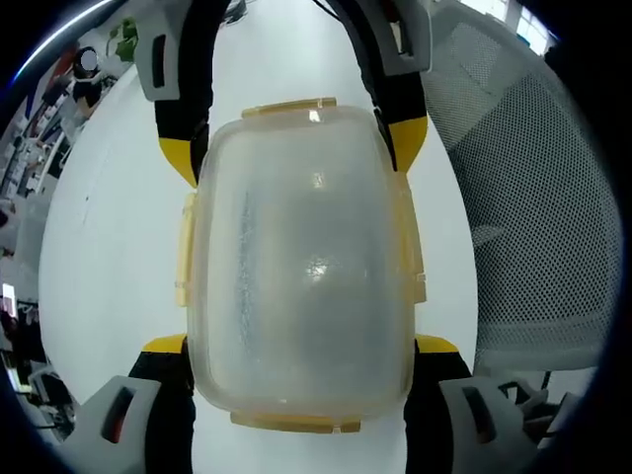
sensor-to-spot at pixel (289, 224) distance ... 3.9 in
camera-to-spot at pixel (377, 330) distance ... 3.3 in
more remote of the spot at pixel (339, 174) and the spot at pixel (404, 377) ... The spot at pixel (339, 174)
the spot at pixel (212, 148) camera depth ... 4.3 in
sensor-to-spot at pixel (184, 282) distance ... 3.6 in
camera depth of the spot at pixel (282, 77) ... 9.2 in
